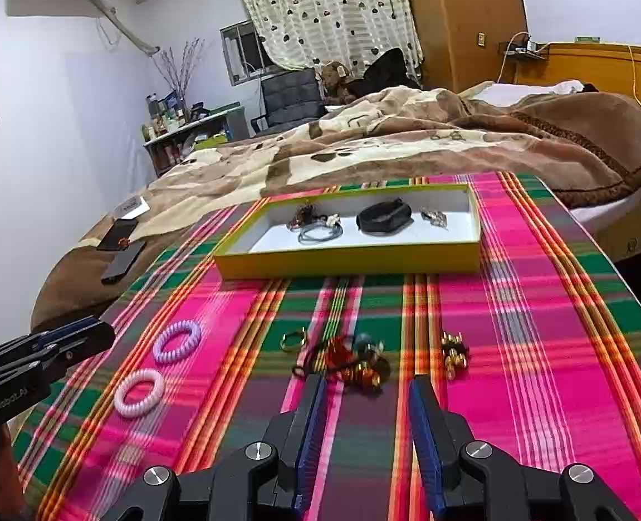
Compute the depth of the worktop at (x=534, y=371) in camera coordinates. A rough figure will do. 7 inches
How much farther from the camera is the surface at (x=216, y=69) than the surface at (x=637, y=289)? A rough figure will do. 73 inches
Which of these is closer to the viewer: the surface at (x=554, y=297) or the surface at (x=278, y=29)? The surface at (x=554, y=297)
